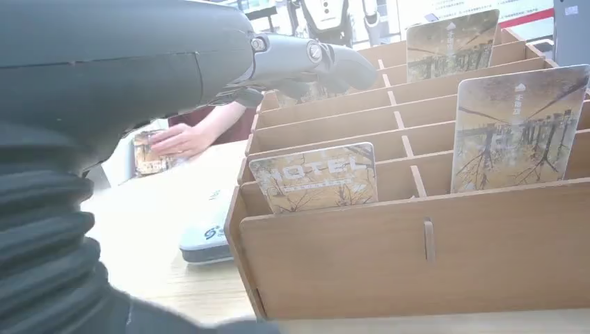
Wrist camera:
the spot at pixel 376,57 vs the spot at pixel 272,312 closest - The spot at pixel 272,312
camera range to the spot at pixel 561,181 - 4.8 inches
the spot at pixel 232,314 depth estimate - 7.4 inches
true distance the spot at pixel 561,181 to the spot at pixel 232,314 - 7.3 inches
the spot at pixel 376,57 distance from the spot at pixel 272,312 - 7.8 inches
